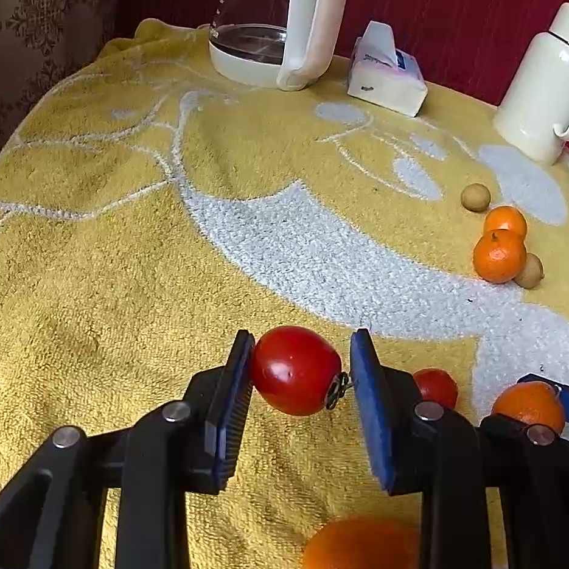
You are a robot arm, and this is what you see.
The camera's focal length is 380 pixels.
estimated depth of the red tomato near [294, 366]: 0.10 m
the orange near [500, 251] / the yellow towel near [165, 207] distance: 0.22 m
